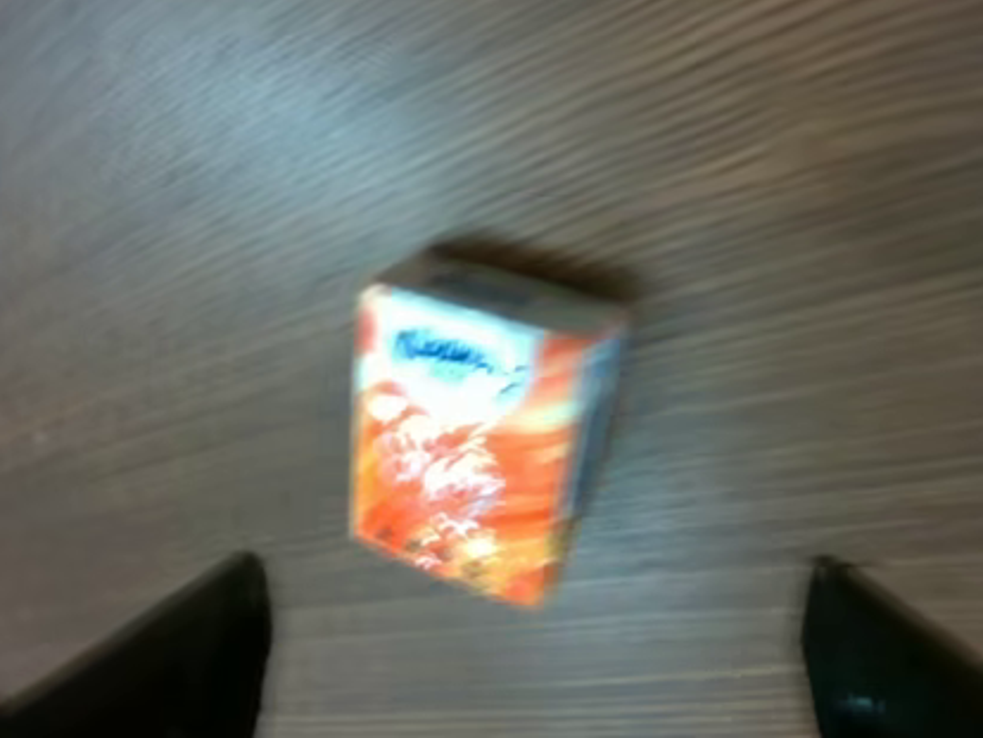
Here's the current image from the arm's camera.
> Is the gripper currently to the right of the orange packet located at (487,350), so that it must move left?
yes
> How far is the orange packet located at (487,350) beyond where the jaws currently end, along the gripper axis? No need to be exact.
7 centimeters
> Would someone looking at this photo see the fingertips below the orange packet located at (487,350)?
yes
